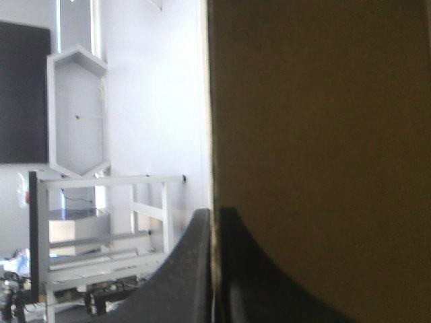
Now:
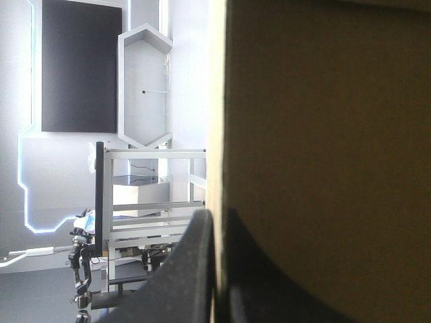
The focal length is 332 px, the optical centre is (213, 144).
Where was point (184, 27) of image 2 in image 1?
[119, 51]
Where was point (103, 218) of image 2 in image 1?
[39, 257]
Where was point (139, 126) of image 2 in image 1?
[74, 153]
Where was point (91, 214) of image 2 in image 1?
[24, 255]
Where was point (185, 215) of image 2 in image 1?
[130, 248]
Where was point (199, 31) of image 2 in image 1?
[136, 55]
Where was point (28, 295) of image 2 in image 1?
out of view
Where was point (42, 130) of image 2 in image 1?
out of view
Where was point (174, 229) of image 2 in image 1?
[117, 263]
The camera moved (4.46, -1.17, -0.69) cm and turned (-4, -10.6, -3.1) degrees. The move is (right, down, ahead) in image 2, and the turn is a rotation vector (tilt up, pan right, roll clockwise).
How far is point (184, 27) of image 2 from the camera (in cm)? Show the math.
Same point in image 1: (119, 51)
Lens distortion: small
With the camera's turn undone = (119, 51) rotated by (4, 10.6, 3.1) degrees = (187, 26)
Disparity in x = 187 − 184 = 3 px, too small to triangulate
Estimated depth ≈ 418.5 cm
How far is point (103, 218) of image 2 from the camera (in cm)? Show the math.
Same point in image 1: (39, 257)
Lens distortion: small
With the camera's turn undone = (39, 257) rotated by (4, 10.6, 3.1) degrees = (109, 217)
Disparity in x = 109 − 103 = 6 px, too small to triangulate
Estimated depth ≈ 222.2 cm
